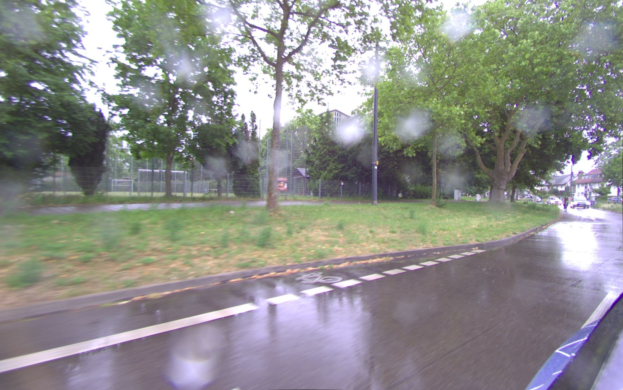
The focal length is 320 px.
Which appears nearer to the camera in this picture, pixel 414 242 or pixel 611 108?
pixel 414 242

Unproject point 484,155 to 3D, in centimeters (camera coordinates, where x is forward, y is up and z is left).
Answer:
(3001, 323, -1650)

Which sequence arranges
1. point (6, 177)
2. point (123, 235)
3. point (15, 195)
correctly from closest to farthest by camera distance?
1. point (123, 235)
2. point (6, 177)
3. point (15, 195)

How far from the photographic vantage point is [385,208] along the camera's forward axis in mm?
16320

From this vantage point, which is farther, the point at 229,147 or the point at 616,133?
the point at 616,133

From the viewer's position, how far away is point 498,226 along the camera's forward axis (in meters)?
13.7

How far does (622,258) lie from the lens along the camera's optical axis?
7944 mm

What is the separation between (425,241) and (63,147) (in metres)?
14.9

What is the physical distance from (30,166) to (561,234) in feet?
70.4

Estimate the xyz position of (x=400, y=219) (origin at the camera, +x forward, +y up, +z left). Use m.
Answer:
(13.29, -1.10, -3.86)

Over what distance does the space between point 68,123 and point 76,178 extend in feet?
11.1

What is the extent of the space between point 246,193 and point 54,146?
965 cm

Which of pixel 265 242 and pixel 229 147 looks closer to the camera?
pixel 265 242

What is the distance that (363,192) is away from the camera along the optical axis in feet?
95.7

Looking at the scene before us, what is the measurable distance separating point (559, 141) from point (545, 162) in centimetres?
275

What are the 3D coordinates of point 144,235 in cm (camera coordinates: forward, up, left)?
(706, -93, 356)

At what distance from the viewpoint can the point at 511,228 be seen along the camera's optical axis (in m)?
13.3

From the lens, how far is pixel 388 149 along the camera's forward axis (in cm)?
2934

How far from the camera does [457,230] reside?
38.2 feet

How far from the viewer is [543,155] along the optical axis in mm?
29172

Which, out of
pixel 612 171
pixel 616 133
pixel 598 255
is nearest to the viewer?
pixel 598 255

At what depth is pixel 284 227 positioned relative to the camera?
920cm

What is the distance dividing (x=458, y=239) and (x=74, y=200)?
14.5 metres
